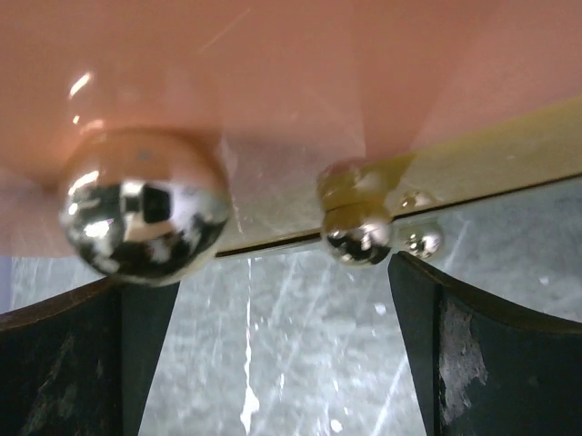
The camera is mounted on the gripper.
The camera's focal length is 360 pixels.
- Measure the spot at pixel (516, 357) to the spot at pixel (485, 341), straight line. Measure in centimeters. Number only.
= 1.1
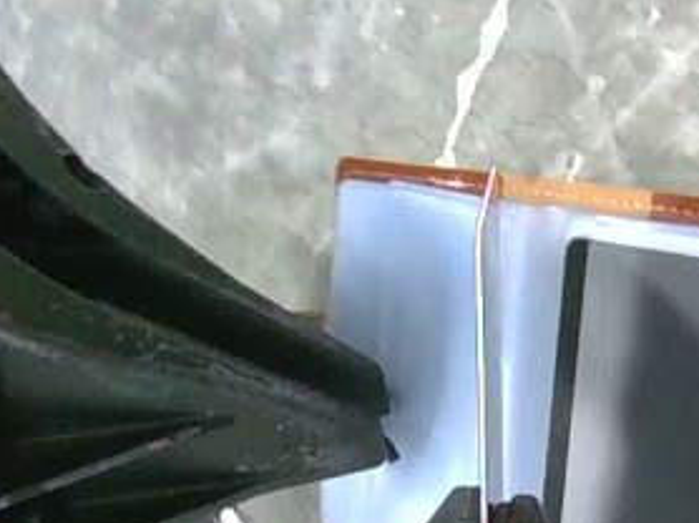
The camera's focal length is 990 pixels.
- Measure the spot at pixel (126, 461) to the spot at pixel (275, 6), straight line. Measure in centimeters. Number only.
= 14.1
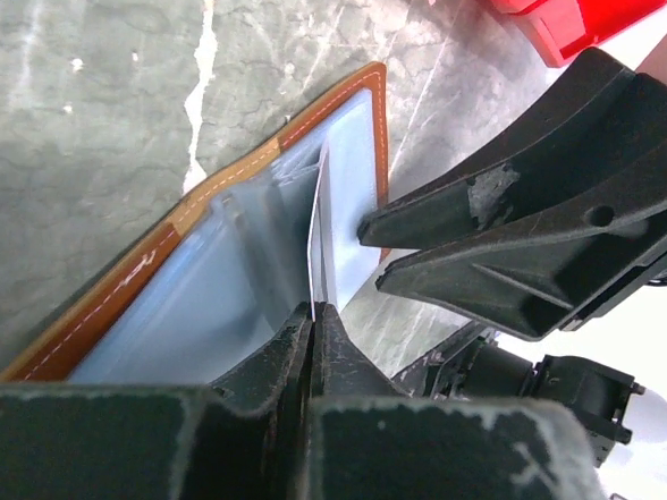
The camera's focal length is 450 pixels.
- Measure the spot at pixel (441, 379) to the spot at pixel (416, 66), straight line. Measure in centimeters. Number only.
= 28.1
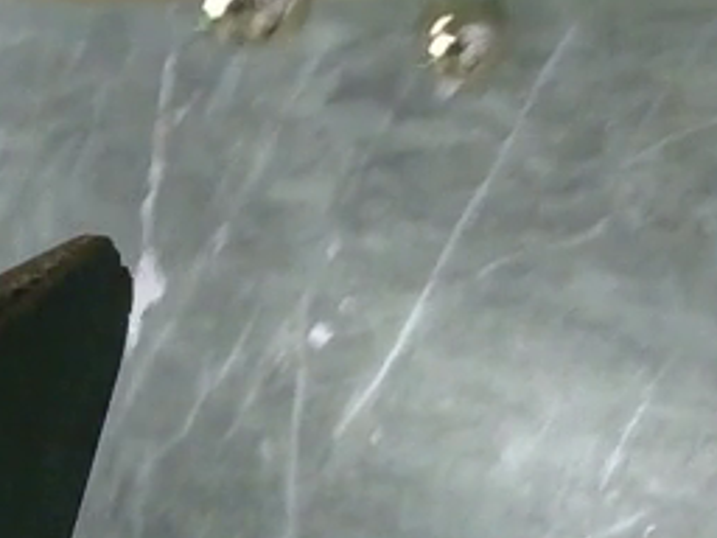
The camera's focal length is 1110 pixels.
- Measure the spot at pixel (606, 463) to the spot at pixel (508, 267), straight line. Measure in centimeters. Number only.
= 6.3
